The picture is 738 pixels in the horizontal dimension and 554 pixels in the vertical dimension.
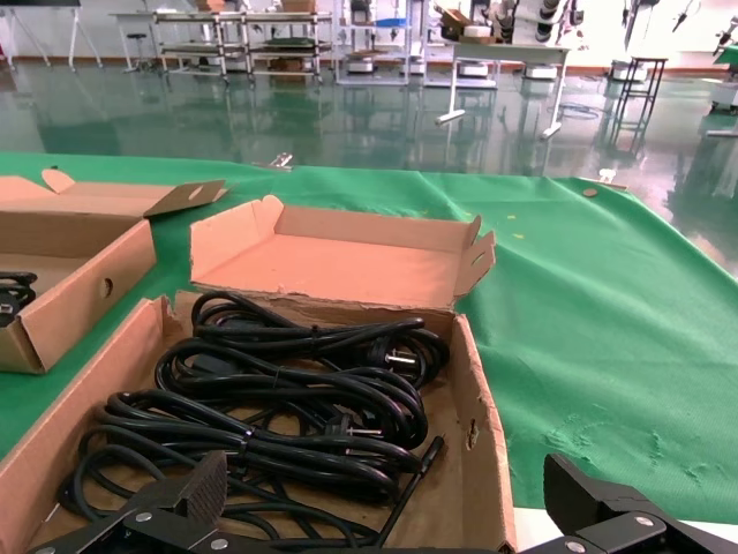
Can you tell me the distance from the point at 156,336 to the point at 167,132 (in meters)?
3.643

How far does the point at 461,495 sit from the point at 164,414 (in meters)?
0.192

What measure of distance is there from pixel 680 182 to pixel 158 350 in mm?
3050

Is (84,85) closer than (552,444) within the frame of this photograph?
No

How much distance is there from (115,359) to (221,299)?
3.72 inches

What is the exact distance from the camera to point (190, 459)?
25.8 cm

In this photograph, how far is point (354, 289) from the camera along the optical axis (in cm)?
41.4

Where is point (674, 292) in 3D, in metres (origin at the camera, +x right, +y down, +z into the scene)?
(0.297, 0.013, 0.439)

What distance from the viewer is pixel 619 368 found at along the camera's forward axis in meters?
0.351

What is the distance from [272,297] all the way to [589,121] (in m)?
3.820

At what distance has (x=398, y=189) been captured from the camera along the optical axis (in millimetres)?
660

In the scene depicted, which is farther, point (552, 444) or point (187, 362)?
point (187, 362)

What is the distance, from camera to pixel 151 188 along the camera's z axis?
66.0cm

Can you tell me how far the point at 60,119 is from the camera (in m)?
3.742

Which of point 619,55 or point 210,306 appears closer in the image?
point 210,306

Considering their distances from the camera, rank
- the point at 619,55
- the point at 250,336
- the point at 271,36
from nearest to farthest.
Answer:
the point at 250,336 < the point at 619,55 < the point at 271,36

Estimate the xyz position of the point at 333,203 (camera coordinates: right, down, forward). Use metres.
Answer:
(-0.051, -0.103, 0.618)

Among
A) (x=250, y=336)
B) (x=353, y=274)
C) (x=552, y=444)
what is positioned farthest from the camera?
(x=353, y=274)

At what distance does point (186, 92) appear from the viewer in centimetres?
444.5

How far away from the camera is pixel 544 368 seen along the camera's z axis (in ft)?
1.152

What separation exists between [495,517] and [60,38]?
22.554 ft

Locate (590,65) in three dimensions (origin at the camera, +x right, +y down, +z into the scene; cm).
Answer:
(205.3, -199.9, 418.2)

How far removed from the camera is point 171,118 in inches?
149.02
